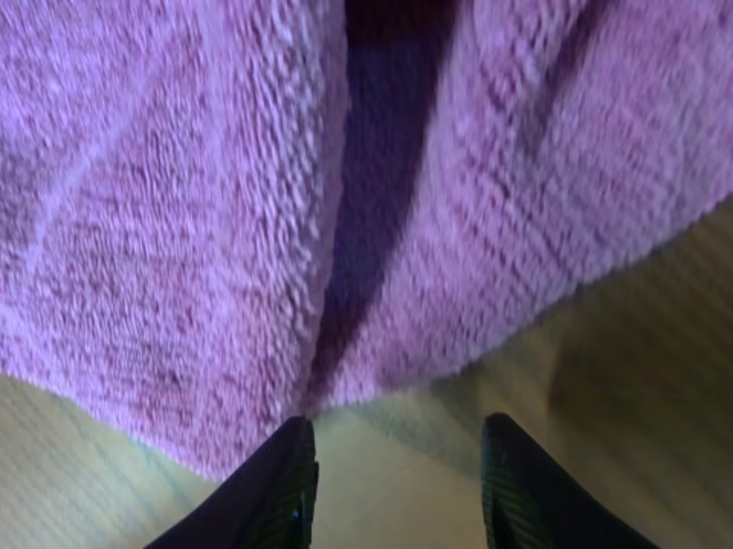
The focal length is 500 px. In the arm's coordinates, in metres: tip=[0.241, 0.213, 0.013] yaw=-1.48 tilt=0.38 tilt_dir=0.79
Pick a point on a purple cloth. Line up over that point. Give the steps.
Purple cloth: pixel (277, 212)
Spot straight below the gripper: (419, 403)
Offset right in the picture ≈ -0.026 m
Offset up in the picture ≈ 0.046 m
Picture right, in the arm's axes = (cos(yaw), sin(yaw)) = (cos(-1.48), sin(-1.48)) = (0.091, -0.996)
Picture up, in the arm's axes = (-sin(yaw), cos(yaw)) = (0.996, 0.091)
Move = offset right × picture right + offset up × picture up = -0.026 × (0.091, -0.996) + 0.046 × (0.996, 0.091) = (0.043, 0.030) m
New position = tip + move = (0.241, 0.213) + (0.043, 0.030) = (0.284, 0.243) m
Length of the move = √(0.043² + 0.030²) = 0.052 m
Lined up before moving (within 0.02 m)? 0.052 ≥ 0.02, so no
